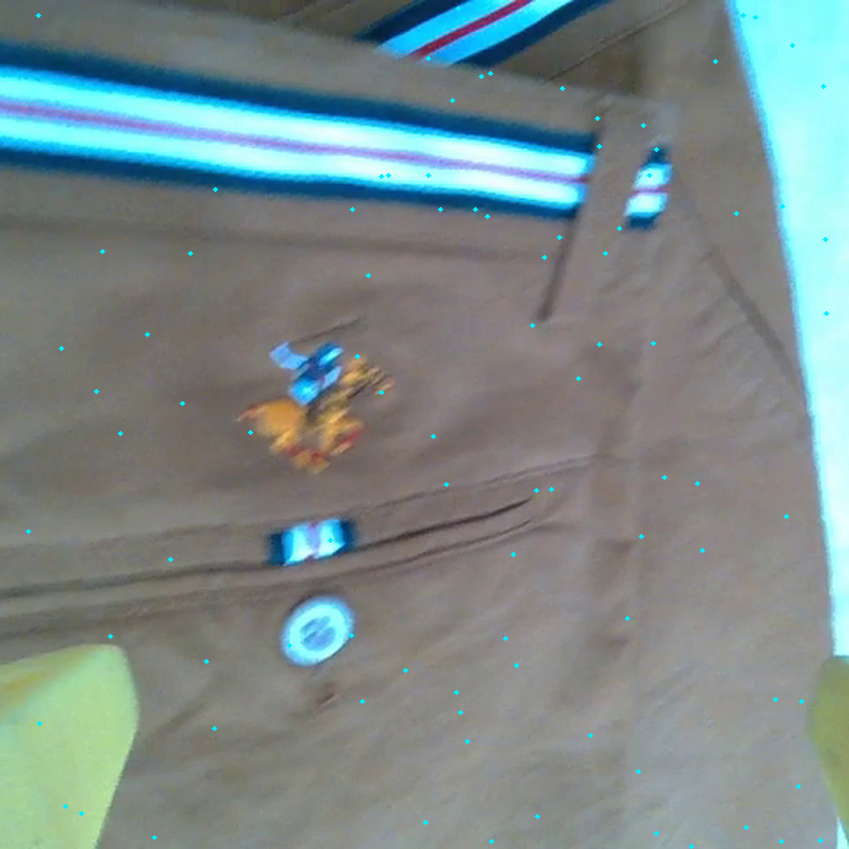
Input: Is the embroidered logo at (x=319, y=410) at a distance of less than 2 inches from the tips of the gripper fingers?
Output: Nope.
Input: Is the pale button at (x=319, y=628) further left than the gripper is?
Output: Yep.
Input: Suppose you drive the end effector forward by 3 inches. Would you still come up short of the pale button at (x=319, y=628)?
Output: Nope.
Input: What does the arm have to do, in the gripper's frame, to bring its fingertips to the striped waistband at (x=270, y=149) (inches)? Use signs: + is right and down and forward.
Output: [-2, -2, 3]
